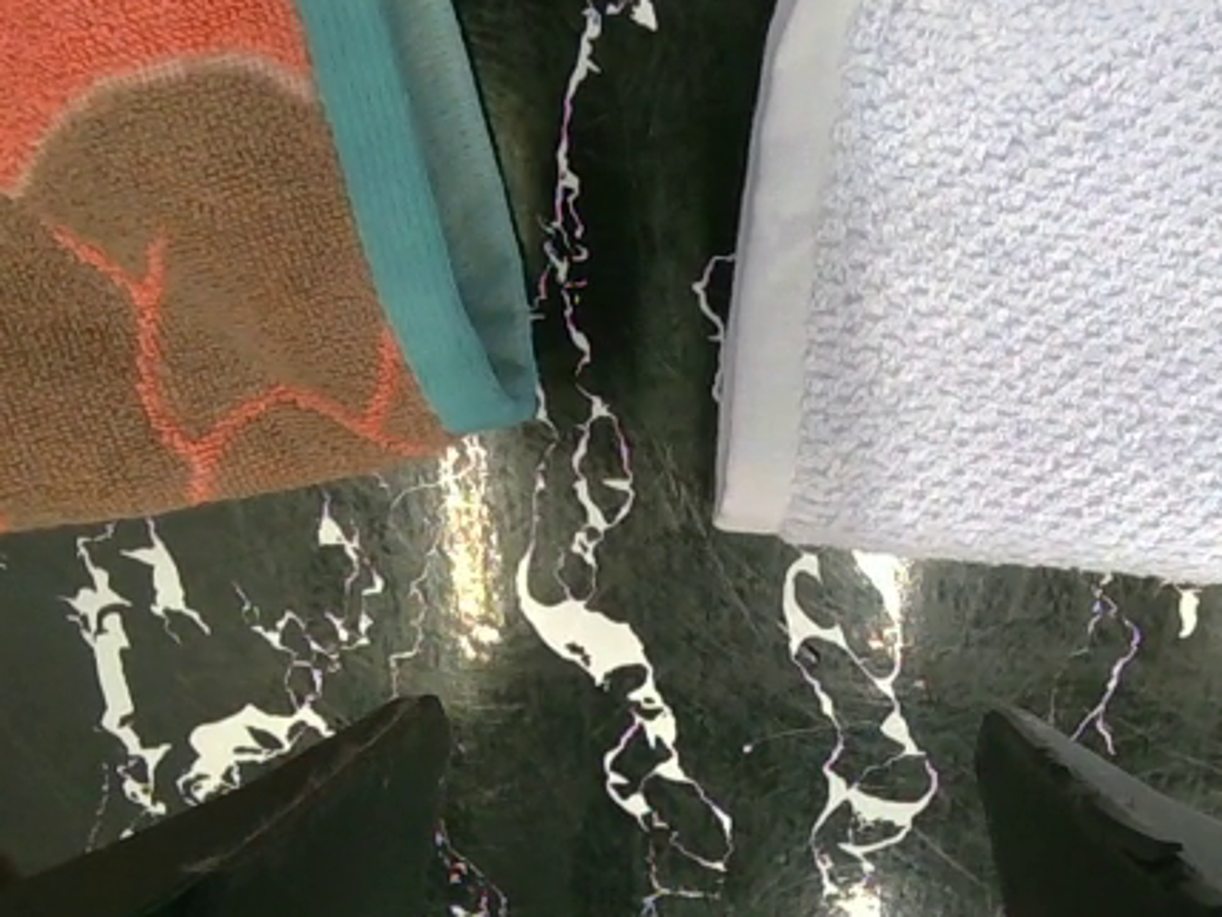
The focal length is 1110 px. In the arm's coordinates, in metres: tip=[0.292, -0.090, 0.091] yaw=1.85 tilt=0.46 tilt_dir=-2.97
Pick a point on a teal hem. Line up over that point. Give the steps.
Teal hem: at (391, 66)
Going straight down, the gripper lands at: (695, 523)
Error right in the picture ≈ -0.047 m
Error up in the picture ≈ 0.082 m
Picture right, in the arm's axes = (cos(yaw), sin(yaw)) = (cos(1.85), sin(1.85)) = (-0.276, 0.961)
Picture up, in the arm's axes = (-sin(yaw), cos(yaw)) = (-0.961, -0.276)
Move = error right * picture right + error up * picture up = -0.047 * (-0.276, 0.961) + 0.082 * (-0.961, -0.276) = (-0.066, -0.068) m
New position = tip + move = (0.292, -0.090) + (-0.066, -0.068) = (0.226, -0.158) m
Length of the move = sqrt((-0.066)^2 + (-0.068)^2) = 0.095 m
Lined up before the move (within 0.02 m)? 0.095 >= 0.02, so no
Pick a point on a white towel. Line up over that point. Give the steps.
White towel: at (1189, 229)
Going straight down, the gripper lands at: (695, 523)
Error right in the picture ≈ 0.084 m
Error up in the picture ≈ 0.059 m
Picture right, in the arm's axes = (cos(yaw), sin(yaw)) = (cos(1.85), sin(1.85)) = (-0.276, 0.961)
Picture up, in the arm's axes = (-sin(yaw), cos(yaw)) = (-0.961, -0.276)
Move = error right * picture right + error up * picture up = 0.084 * (-0.276, 0.961) + 0.059 * (-0.961, -0.276) = (-0.080, 0.064) m
New position = tip + move = (0.292, -0.090) + (-0.080, 0.064) = (0.212, -0.026) m
Length of the move = sqrt((-0.080)^2 + 0.064^2) = 0.102 m
Lined up before the move (within 0.02 m)? 0.102 >= 0.02, so no
